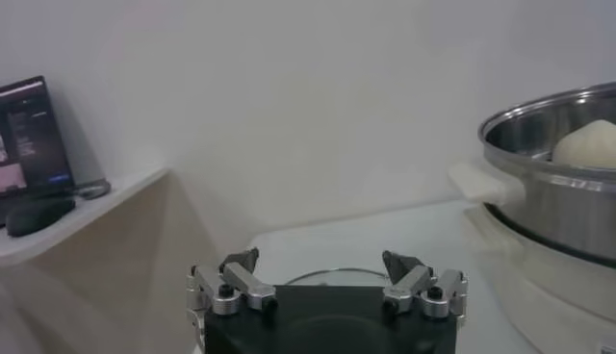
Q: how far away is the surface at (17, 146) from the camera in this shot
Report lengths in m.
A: The surface at (17, 146) lies at roughly 0.736 m from the camera.
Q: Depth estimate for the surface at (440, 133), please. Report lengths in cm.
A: From the lens, the surface at (440, 133) is about 61.6 cm away.
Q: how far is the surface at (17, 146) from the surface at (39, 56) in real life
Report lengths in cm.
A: Measured in 3D, the distance from the surface at (39, 56) to the surface at (17, 146) is 21.6 cm.
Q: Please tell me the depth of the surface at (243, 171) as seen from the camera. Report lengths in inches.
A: From where the picture was taken, the surface at (243, 171) is about 27.9 in away.
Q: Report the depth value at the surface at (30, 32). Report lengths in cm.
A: Seen from the camera, the surface at (30, 32) lies at a depth of 69.5 cm.
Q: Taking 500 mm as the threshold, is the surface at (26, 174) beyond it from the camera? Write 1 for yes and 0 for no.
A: 1
